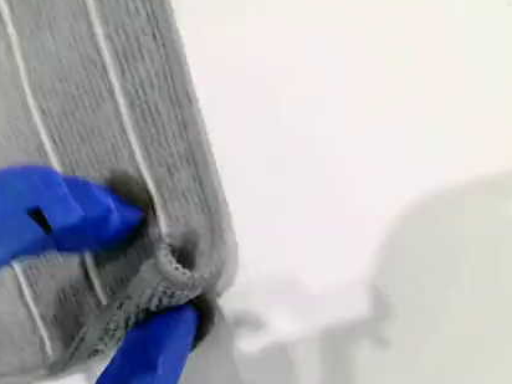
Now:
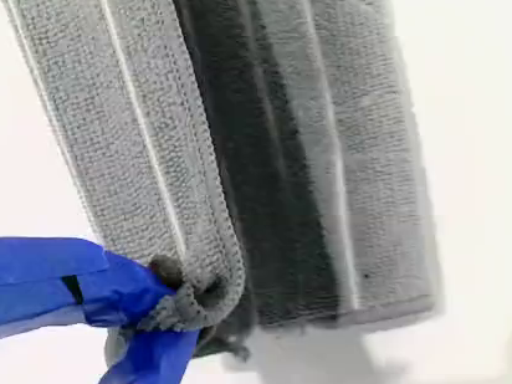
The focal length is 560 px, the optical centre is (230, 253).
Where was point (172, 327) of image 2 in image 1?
moved
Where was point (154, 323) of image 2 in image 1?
moved
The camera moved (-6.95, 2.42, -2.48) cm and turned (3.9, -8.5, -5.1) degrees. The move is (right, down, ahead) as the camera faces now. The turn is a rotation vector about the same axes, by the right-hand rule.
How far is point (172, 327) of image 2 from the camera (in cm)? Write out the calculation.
Same point in image 1: it moved, so can't triangulate
Depth by eye ≈ 12.7 cm
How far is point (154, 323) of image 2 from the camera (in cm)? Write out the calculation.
Same point in image 1: it moved, so can't triangulate
Depth by eye ≈ 12.5 cm
